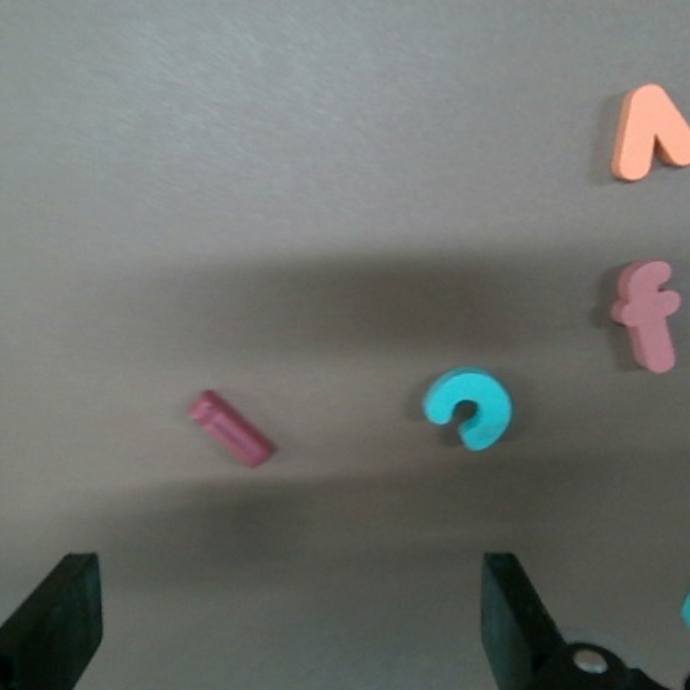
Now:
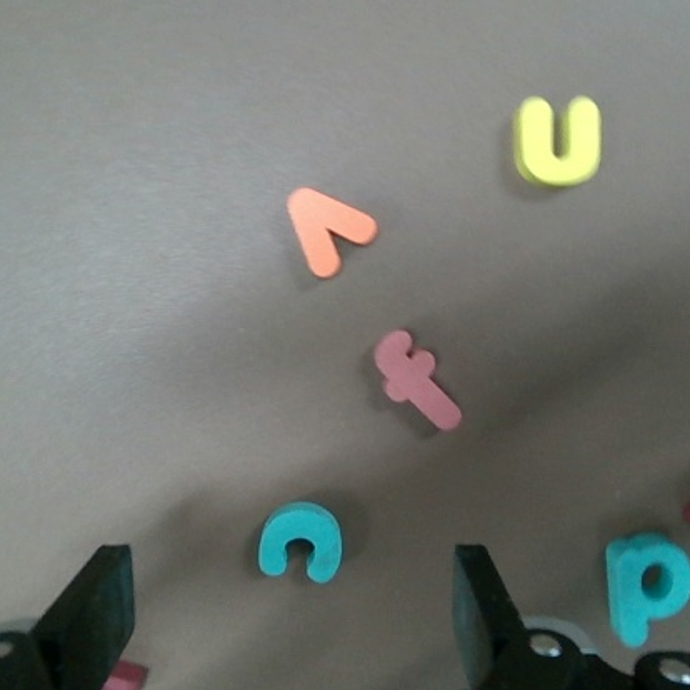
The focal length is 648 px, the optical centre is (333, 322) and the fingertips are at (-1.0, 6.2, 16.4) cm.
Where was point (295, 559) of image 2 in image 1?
[456, 418]
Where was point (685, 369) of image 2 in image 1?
out of view
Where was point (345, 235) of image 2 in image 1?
[667, 150]
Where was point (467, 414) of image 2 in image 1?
[678, 366]
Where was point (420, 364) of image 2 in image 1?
[666, 302]
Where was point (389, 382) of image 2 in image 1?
[627, 305]
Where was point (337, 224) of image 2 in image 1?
[666, 135]
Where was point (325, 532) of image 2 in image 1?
[498, 408]
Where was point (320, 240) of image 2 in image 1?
[642, 144]
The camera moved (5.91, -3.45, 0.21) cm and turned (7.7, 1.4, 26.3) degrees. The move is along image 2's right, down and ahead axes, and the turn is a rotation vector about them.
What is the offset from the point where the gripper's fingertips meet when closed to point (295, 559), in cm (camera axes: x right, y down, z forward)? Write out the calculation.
Match in image 1: (456, 418)
Lens distortion: small
Corrected for the turn = (456, 418) rotated by (-7.7, -1.4, -26.3) degrees = (493, 443)
Shift in x = 493 - 295 = 198 px
Pixels from centre = 493 - 333 = 160 px
Depth = (focal length * move right - pixels from centre * move ahead) / shift = (648 * 5.91 - 160 * 0.21) / 198 = (3829.68 - 33.6) / 198 = 3796.08 / 198 = 19.2 cm
Right of the camera = (x - centre x) * depth / focal length = (295 - 333) * 19.2 / 648 = -1.1 cm
Down from the camera = (y - centre y) * depth / focal length = (559 - 322) * 19.2 / 648 = 7.0 cm
Offset = (right, down, depth) - fingertips = (-1.1, 7.0, 19.2) - (-1.0, 6.2, 16.4) = (-0.1, 0.8, 2.8) cm
Would the fingertips close on that exact spot? no
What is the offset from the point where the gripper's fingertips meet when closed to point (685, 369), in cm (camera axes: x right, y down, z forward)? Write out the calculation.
Match in image 1: out of view, so can't triangulate
Estimated depth ≈ 20.0 cm
Right of the camera = (x - centre x) * depth / focal length = (685 - 333) * 20.0 / 648 = 10.9 cm
Down from the camera = (y - centre y) * depth / focal length = (369 - 322) * 20.0 / 648 = 1.5 cm
Offset = (right, down, depth) - fingertips = (10.9, 1.5, 20.0) - (-1.0, 6.2, 16.4) = (11.9, -4.7, 3.6) cm
Would the fingertips close on that exact spot? no
